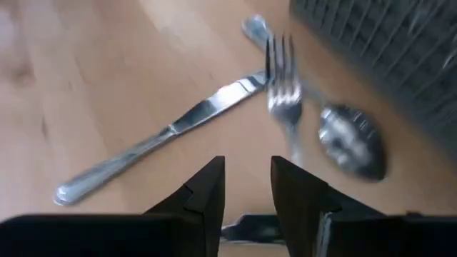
If the knife at (164, 135) were stacked directly on top of the fork at (285, 93), which way would the knife at (164, 135) have to shift sideways in the image: right or left?
(a) right
(b) left
(a)
A scan reads the image's pixels row by row starting from the bottom. Which does it reach first, the knife at (164, 135) or the fork at (285, 93)?
(a) the fork
(b) the knife
(b)
Viewed from the camera, which direction does the knife at (164, 135) move if it trades places with the fork at (285, 93): left or right?
(a) right
(b) left
(a)
